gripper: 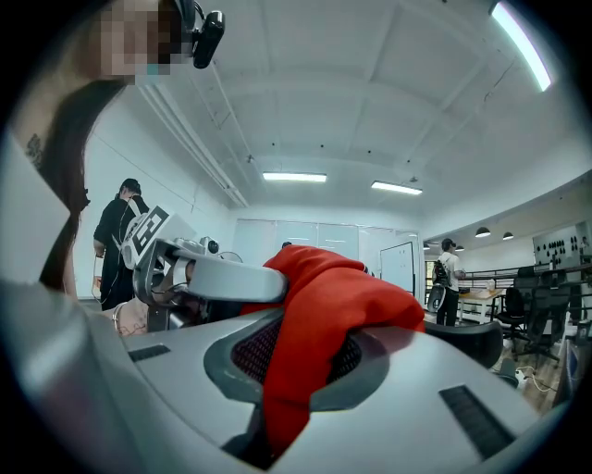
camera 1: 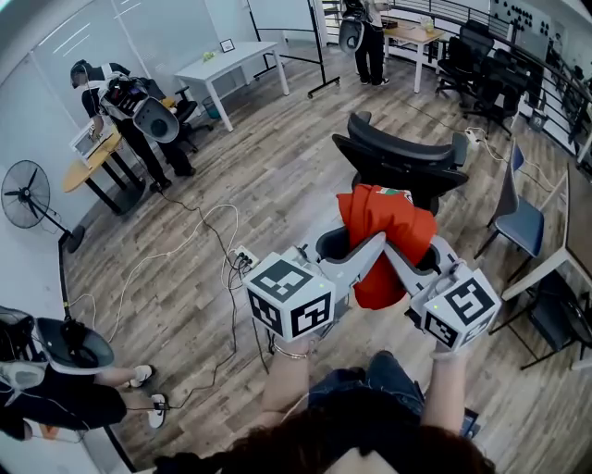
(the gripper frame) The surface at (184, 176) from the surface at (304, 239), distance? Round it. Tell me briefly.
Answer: It comes to 2.9 metres.
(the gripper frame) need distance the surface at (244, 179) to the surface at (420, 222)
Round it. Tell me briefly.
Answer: Estimated: 5.6 metres.
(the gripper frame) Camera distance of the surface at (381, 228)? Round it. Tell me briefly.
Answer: Estimated at 3.6 metres.
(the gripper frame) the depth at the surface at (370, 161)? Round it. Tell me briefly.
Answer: Somewhere near 2.9 metres.
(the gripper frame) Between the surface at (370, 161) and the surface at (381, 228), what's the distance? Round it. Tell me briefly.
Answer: Estimated: 1.8 metres.
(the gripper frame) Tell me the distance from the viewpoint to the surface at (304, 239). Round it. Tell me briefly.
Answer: That's 3.6 metres.
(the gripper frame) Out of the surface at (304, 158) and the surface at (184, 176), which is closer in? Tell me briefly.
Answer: The surface at (184, 176) is closest.
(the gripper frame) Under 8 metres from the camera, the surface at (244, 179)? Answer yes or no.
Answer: Yes
